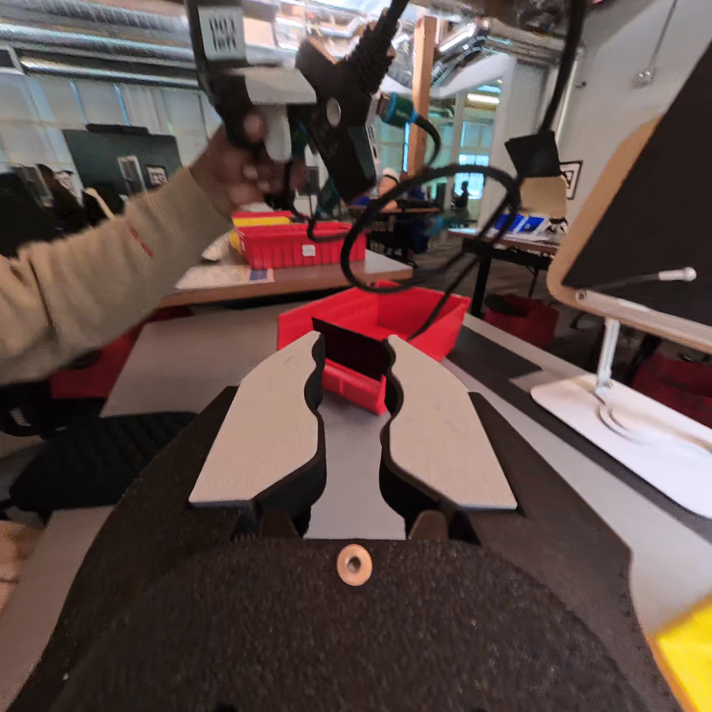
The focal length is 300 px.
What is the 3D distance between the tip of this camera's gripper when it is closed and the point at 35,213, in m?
1.33

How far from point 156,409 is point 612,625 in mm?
510

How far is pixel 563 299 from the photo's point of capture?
1.363 feet

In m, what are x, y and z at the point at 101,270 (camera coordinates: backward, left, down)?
(-0.320, 0.274, -0.092)

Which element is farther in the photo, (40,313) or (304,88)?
(40,313)

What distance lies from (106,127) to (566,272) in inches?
270.19

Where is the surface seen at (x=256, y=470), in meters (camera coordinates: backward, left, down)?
(-0.069, 0.023, 0.026)

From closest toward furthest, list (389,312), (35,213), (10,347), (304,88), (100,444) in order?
(304,88), (10,347), (100,444), (389,312), (35,213)

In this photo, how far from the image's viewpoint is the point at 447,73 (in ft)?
14.63

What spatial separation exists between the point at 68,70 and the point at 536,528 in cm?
734.1

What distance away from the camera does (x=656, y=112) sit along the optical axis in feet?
10.75

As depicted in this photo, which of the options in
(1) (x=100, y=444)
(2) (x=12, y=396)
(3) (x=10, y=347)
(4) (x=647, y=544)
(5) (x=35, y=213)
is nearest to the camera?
(4) (x=647, y=544)

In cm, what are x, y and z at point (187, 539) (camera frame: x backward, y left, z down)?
(-5.6, 3.2, 3.4)

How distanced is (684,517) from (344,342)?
0.44 metres

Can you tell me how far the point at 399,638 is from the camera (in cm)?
4.2

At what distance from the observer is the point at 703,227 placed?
30.6cm

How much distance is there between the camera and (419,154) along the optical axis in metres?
4.21

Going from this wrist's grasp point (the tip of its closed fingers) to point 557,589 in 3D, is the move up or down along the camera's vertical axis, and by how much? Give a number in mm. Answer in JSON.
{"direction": "down", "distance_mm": 48}

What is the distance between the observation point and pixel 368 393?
0.39m

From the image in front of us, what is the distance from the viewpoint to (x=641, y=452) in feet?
1.18

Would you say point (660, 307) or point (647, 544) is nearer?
point (647, 544)

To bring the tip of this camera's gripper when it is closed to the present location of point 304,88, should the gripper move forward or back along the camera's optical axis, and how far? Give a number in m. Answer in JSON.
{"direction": "forward", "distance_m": 0.053}

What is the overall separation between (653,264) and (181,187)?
0.52 meters

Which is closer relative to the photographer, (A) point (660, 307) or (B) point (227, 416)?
(B) point (227, 416)

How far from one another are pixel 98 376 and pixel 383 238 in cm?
369.0

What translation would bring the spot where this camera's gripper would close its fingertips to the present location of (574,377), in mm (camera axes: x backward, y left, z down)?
(-358, -369, 45)

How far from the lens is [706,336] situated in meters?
0.29
